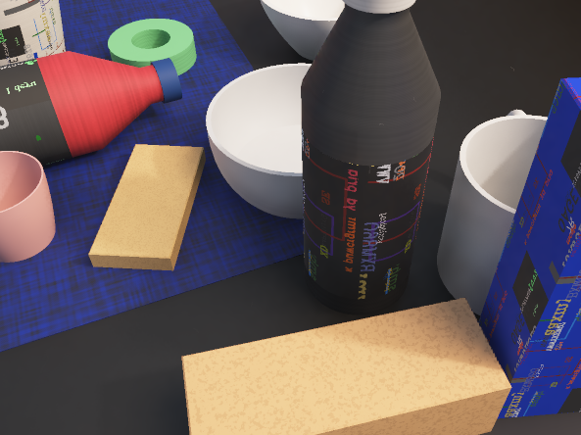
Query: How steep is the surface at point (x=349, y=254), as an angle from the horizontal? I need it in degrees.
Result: 90
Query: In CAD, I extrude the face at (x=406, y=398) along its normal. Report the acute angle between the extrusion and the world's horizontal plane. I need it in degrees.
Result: 90
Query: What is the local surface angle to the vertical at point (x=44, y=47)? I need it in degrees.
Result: 9
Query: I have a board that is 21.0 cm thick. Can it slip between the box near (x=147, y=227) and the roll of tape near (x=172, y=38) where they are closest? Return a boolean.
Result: False
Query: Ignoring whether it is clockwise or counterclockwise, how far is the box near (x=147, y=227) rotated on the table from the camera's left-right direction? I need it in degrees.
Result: 85
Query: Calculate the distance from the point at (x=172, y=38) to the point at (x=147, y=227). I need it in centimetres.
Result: 21.2
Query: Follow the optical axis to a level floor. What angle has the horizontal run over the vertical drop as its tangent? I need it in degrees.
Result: 44
